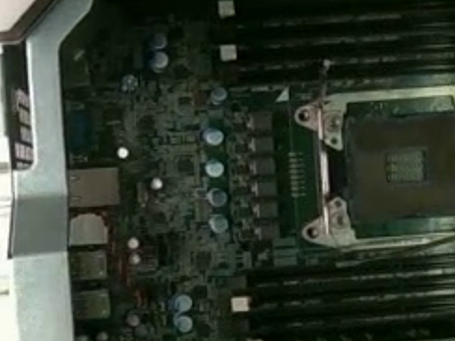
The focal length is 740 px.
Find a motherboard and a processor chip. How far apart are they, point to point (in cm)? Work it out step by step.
Motherboard: pixel (379, 233), depth ~ 35.3 cm
Processor chip: pixel (405, 159), depth ~ 35.2 cm
Difference in the image plane ~ 3.8 cm
Depth difference = 35.3 - 35.2 = 0.1 cm
Straight-line distance = sqrt(difference in the image plane**2 + depth difference**2) = sqrt(3.8**2 + 0.1**2) = 3.8 cm
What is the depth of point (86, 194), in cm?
32.1
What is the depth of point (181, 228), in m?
0.35
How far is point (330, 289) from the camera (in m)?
0.35
